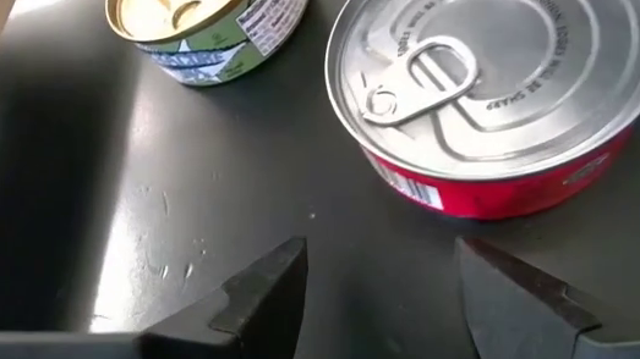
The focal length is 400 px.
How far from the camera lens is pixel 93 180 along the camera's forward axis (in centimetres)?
18.5

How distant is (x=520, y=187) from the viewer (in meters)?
0.09

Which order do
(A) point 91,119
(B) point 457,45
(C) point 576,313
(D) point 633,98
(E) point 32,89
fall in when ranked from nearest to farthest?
1. (C) point 576,313
2. (D) point 633,98
3. (B) point 457,45
4. (A) point 91,119
5. (E) point 32,89

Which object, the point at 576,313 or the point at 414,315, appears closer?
the point at 576,313

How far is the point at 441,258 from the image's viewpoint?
11.3 centimetres

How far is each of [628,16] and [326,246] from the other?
102 mm

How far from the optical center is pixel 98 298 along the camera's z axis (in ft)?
0.51

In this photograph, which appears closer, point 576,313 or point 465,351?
point 576,313

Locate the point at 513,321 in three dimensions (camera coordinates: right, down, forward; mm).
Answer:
(37, 27, 72)

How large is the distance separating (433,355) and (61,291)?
14.7 cm

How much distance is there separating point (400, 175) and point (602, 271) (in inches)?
2.26

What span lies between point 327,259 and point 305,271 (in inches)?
1.09

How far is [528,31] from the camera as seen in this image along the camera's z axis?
0.10 meters

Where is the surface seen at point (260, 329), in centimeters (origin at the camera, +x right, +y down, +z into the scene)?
(-1.0, 2.5, 6.5)

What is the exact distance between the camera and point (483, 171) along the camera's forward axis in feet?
0.29

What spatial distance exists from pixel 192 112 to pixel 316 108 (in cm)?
6.0

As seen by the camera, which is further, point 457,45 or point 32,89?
point 32,89

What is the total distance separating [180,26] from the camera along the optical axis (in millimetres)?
154

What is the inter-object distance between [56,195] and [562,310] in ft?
0.68

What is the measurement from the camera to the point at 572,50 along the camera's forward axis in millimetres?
92

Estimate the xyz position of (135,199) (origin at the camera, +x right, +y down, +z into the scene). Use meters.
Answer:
(-0.076, 0.008, 0.170)

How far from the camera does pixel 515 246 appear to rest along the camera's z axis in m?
0.11

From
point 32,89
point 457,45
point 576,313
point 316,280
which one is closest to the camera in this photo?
point 576,313
